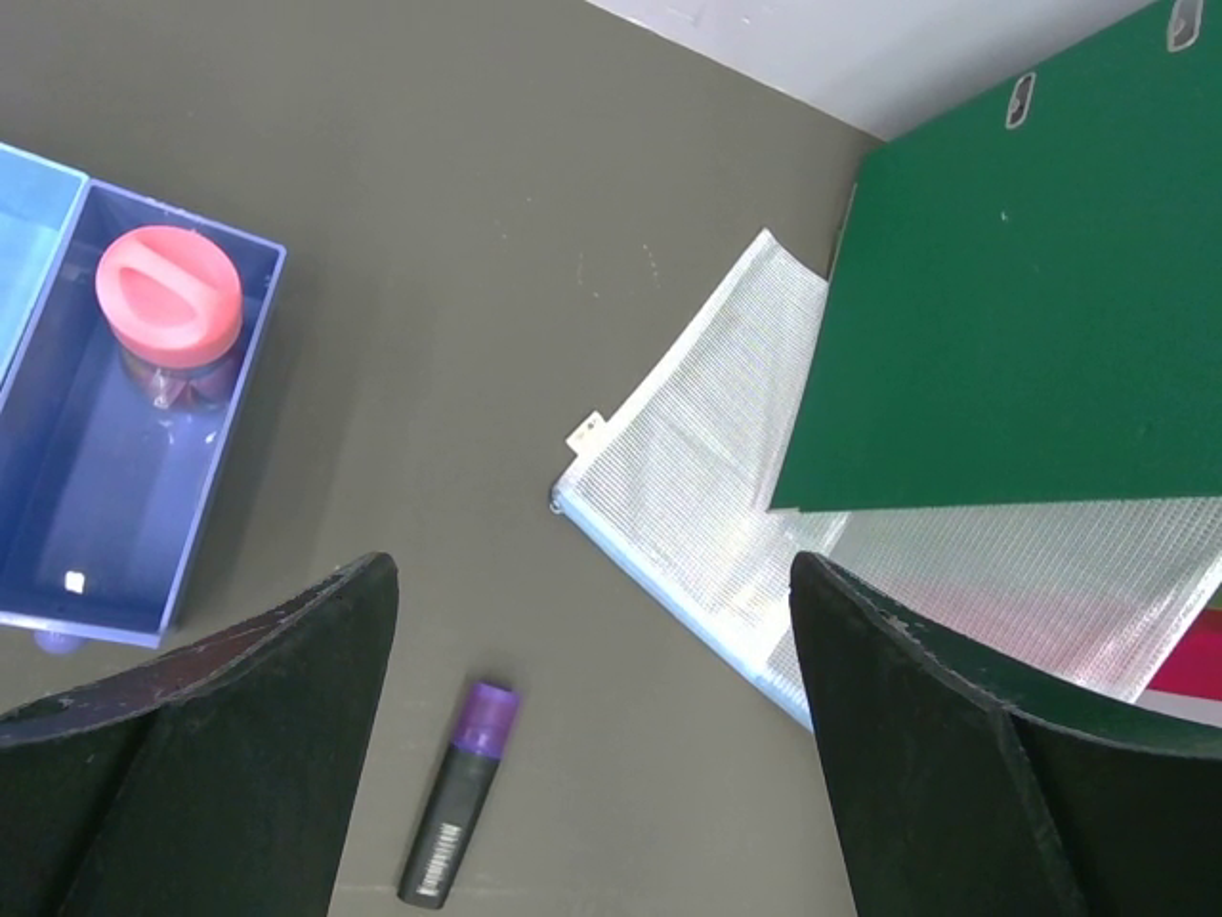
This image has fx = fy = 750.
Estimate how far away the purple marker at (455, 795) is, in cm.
36.8
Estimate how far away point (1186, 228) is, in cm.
31.7
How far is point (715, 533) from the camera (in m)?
0.449
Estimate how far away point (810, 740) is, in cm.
45.8
